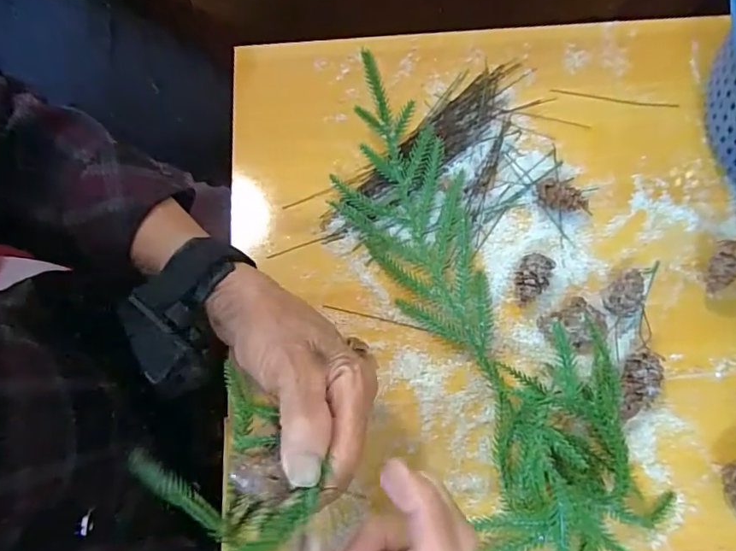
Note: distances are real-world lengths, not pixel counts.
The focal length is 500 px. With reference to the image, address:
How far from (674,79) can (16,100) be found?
467 mm

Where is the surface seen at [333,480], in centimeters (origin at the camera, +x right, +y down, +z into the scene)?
(-1.5, 9.1, 22.3)

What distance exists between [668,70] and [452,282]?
10.37 inches

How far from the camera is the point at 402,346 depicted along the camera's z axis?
1.098ft

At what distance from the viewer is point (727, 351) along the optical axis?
32.3 cm

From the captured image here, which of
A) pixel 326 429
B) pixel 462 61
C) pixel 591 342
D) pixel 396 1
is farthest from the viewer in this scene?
pixel 396 1

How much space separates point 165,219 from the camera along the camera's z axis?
0.32 metres

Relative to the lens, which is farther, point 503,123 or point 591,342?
point 503,123

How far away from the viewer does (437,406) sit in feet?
1.05

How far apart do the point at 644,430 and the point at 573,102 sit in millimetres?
254

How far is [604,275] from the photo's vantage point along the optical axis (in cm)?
34.5

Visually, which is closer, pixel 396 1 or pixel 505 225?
pixel 505 225

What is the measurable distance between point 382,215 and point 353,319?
0.255 feet

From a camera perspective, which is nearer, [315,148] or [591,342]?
[591,342]

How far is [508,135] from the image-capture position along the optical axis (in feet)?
1.26

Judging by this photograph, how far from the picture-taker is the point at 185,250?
308 mm

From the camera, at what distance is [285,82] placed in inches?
16.47

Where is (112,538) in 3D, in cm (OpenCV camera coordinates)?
(-14.4, 14.9, 28.9)

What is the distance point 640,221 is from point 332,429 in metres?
0.27

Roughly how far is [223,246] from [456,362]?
0.17m

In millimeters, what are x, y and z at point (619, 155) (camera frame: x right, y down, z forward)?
(192, -91, 378)

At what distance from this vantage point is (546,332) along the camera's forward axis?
1.076 ft

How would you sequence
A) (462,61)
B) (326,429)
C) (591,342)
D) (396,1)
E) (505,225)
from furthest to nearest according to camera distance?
(396,1), (462,61), (505,225), (591,342), (326,429)
